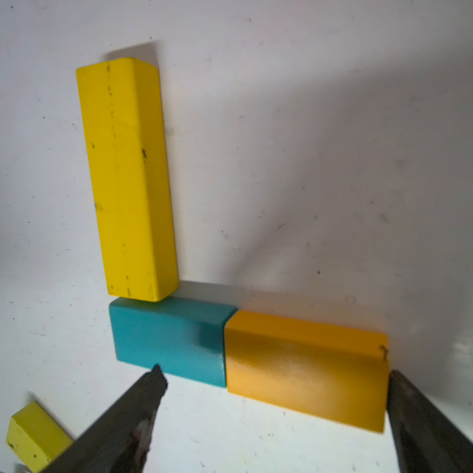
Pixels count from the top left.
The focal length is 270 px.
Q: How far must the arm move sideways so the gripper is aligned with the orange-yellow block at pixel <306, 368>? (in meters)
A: right: 0.014 m
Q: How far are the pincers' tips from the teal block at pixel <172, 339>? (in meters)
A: 0.046 m
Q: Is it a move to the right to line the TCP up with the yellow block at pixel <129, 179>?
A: no
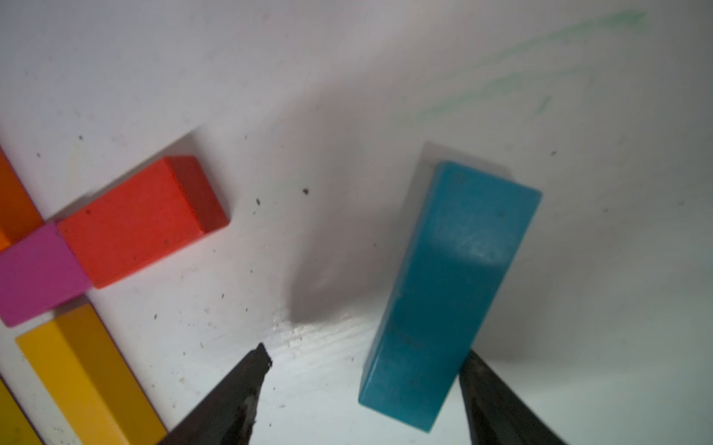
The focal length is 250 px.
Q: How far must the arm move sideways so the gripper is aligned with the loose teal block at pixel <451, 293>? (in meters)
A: right: 0.031 m
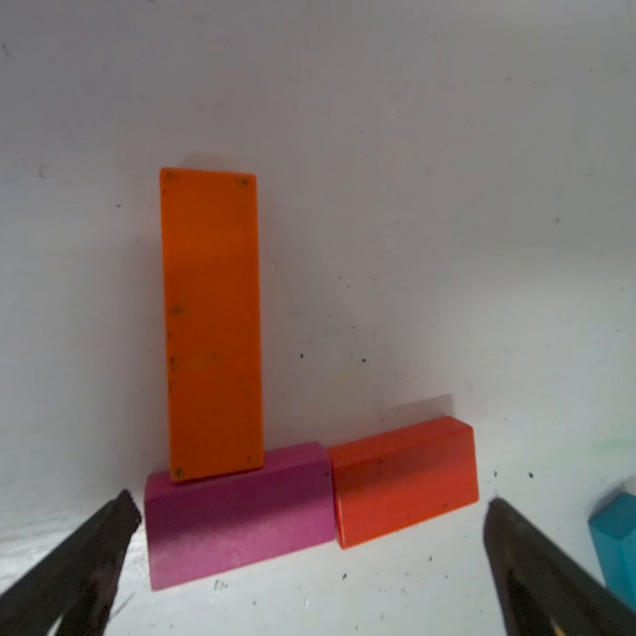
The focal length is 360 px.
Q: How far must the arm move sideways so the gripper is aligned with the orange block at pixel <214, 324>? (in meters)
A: left: 0.028 m
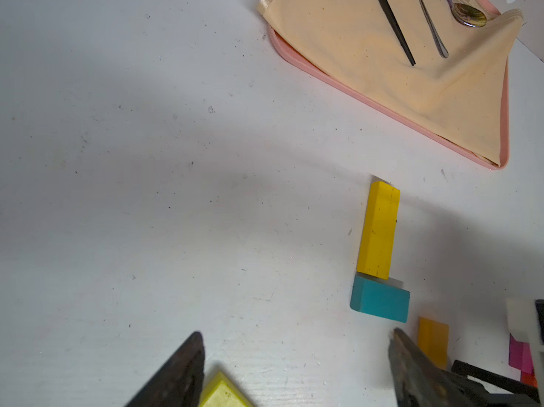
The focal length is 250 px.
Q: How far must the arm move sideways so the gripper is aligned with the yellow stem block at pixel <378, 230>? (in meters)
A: right: 0.084 m
